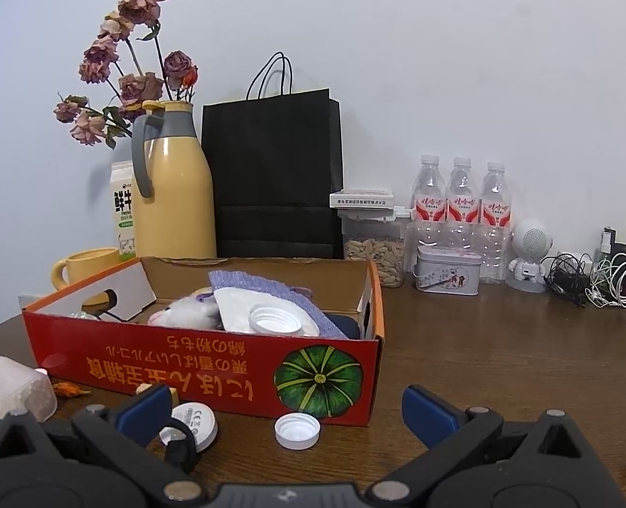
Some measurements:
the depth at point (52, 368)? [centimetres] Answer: 26.0 centimetres from the camera.
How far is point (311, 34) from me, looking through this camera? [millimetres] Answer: Roughly 629 millimetres from the viewpoint.
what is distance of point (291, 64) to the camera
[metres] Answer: It's 0.652 metres away.
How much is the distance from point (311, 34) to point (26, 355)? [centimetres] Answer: Roughly 73.4 centimetres.
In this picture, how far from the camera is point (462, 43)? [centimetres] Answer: Somewhere near 56.2 centimetres.
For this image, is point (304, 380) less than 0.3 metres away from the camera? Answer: Yes.
